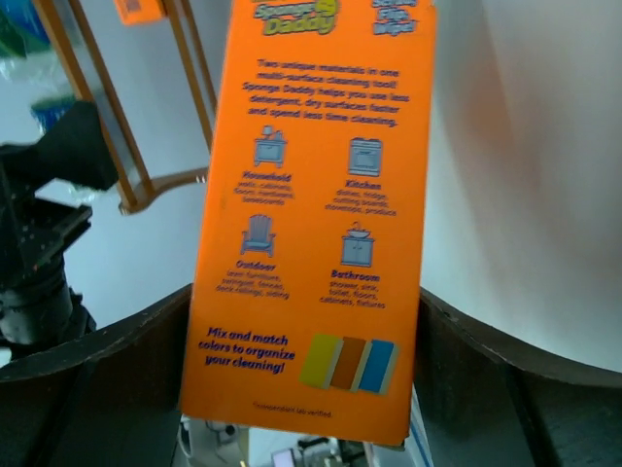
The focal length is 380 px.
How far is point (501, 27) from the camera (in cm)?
11.9
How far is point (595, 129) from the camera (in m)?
0.093
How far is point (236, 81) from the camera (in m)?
0.117
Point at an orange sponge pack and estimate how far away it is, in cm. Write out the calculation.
Pixel: (311, 224)
Opposite edges: (205, 207), (423, 224)
Apparent size = √((423 - 205)² + (224 - 207)²) = 219 px
Physical size ≈ 6.5 cm
Distance from the camera = focal length × physical size / apparent size = 380 × 6.5 / 219 = 11.3 cm
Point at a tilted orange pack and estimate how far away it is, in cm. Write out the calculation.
Pixel: (311, 195)
Opposite edges: (205, 207), (423, 224)
Apparent size = √((423 - 205)² + (224 - 207)²) = 219 px
Physical size ≈ 6.5 cm
Distance from the camera = focal length × physical size / apparent size = 380 × 6.5 / 219 = 11.3 cm
